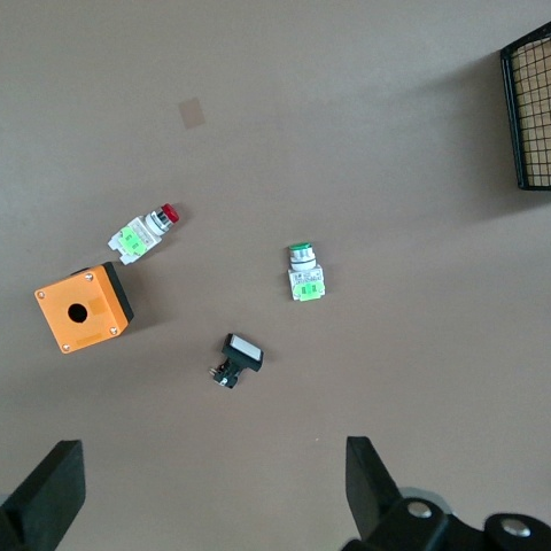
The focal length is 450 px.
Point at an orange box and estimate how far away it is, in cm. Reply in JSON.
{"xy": [85, 307], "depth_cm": 47.4}
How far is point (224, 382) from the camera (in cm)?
54.5
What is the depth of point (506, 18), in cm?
47.2
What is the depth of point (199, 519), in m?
0.609
